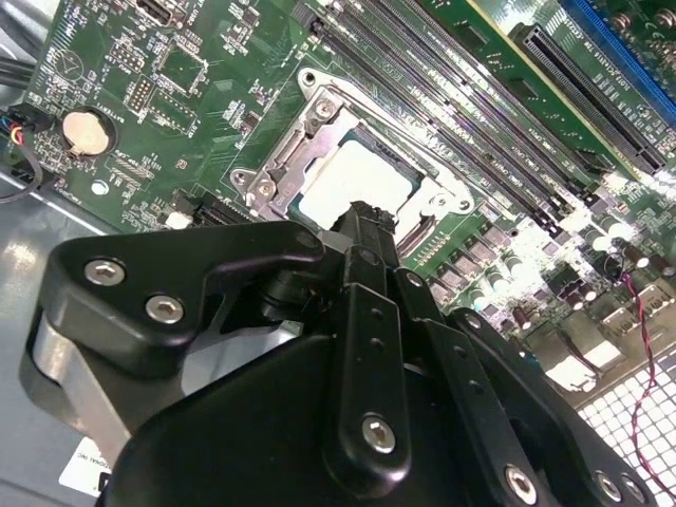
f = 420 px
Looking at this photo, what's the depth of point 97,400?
around 2.5 in
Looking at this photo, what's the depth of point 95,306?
around 2.5 in
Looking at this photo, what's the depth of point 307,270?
around 4.3 in
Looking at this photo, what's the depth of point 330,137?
around 7.2 in
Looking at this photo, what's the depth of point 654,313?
around 8.5 in
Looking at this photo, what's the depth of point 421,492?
around 2.5 in
